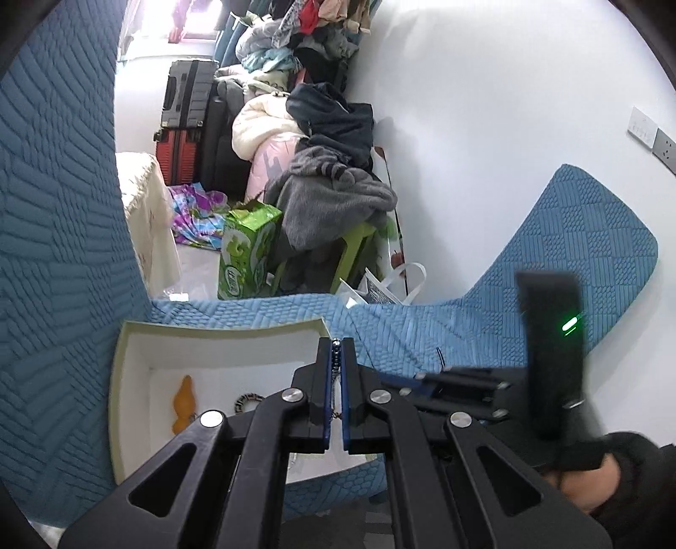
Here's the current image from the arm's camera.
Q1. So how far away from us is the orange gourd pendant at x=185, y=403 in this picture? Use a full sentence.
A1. Relative to the camera, the orange gourd pendant at x=185, y=403 sits at a depth of 0.253 m.

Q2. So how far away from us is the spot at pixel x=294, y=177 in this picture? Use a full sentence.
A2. Relative to the camera, the spot at pixel x=294, y=177 sits at a depth of 0.774 m.

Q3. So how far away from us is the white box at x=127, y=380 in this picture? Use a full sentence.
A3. Relative to the camera, the white box at x=127, y=380 sits at a depth of 0.193 m.

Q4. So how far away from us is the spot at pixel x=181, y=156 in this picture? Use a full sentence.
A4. Relative to the camera, the spot at pixel x=181, y=156 sits at a depth of 1.137 m.

